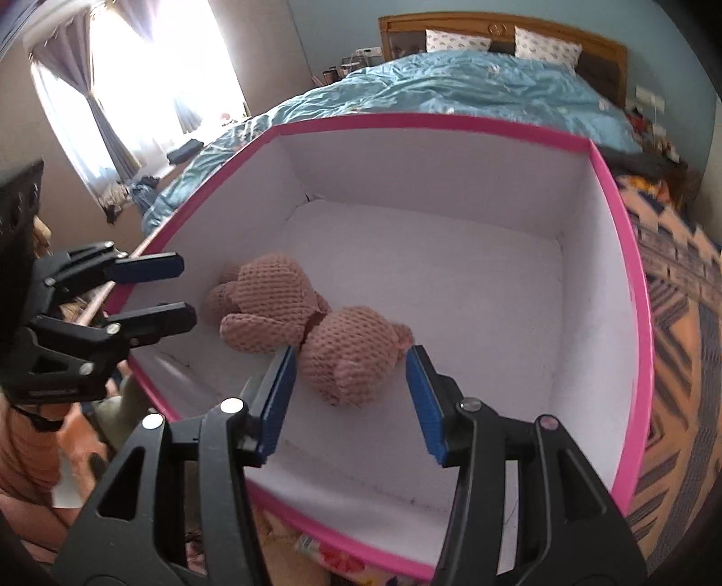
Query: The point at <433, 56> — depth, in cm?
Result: 114.3
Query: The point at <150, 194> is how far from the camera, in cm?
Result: 151.8
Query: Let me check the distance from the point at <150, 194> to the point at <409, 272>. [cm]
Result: 204.8
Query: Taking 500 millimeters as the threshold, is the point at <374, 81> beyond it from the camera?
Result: Yes.
